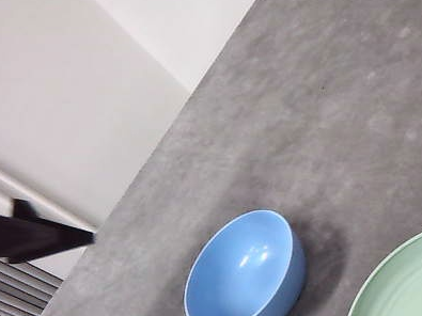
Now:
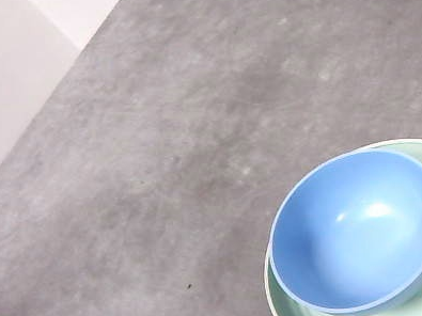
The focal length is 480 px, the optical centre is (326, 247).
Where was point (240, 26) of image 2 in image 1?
[329, 80]
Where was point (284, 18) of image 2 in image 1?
[373, 72]
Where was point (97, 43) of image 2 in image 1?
[199, 96]
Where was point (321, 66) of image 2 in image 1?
[407, 124]
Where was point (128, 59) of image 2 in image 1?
[225, 113]
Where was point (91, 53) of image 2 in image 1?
[193, 107]
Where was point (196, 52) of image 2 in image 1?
[285, 108]
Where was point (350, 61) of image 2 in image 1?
out of view
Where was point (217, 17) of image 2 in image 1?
[307, 71]
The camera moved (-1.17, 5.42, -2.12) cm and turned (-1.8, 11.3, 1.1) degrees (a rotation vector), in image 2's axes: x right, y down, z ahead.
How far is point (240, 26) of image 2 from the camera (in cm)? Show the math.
Match in image 1: (329, 80)
Lens distortion: small
Without the rotation = (329, 80) rotated by (1.8, -11.3, -1.1) degrees = (229, 60)
Parallax in y = 60 − 26 = 34 px
Pixels from centre = 60 − 247 = -187 px
Depth = (focal length × move down − pixels from centre × move ahead) ÷ parallax = (480 × 5.42 − (-187) × (-2.12)) ÷ 34 = (2601.6 − 396.44) ÷ 34 = 2205.16 ÷ 34 = 64.9 cm
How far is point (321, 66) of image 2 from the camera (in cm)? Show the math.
Match in image 1: (407, 124)
Lens distortion: small
Without the rotation = (407, 124) rotated by (1.8, -11.3, -1.1) degrees = (309, 109)
Parallax in y = 109 − 66 = 43 px
Pixels from centre = 109 − 247 = -138 px
Depth = (focal length × move down − pixels from centre × move ahead) ÷ parallax = (480 × 5.42 − (-138) × (-2.12)) ÷ 43 = (2601.6 − 292.56) ÷ 43 = 2309.04 ÷ 43 = 53.7 cm
